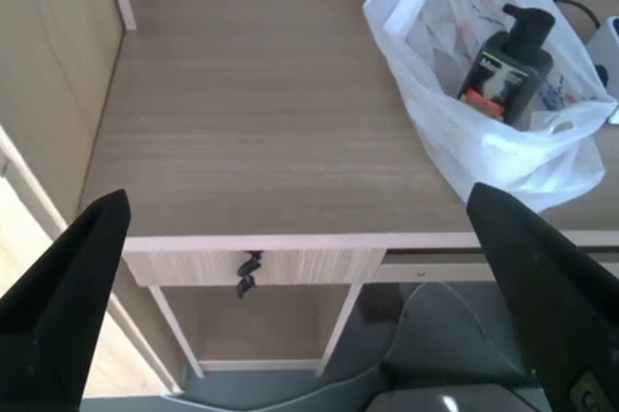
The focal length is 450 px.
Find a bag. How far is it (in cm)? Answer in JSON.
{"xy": [433, 12], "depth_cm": 58.3}
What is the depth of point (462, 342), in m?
1.081
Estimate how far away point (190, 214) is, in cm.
44.1
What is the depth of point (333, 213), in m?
0.440
